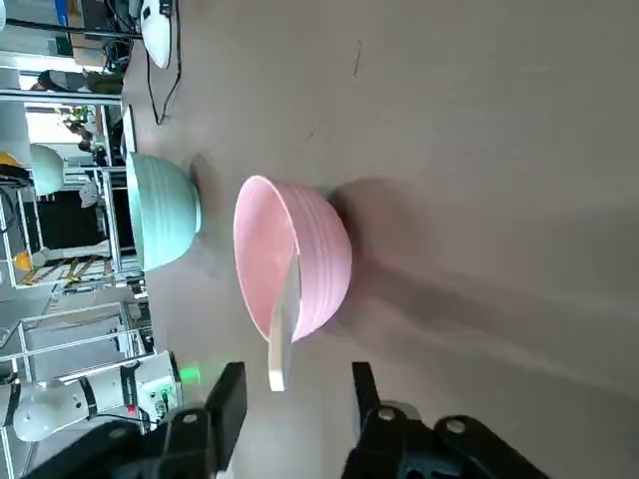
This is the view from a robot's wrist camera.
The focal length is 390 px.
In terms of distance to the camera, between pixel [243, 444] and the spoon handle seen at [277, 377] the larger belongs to pixel [243, 444].
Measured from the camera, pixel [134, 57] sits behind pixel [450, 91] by 98 centimetres.
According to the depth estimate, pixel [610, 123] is 13 centimetres from the camera.
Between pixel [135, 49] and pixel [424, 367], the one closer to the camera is pixel [424, 367].
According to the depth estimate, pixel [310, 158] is 31 centimetres from the camera.
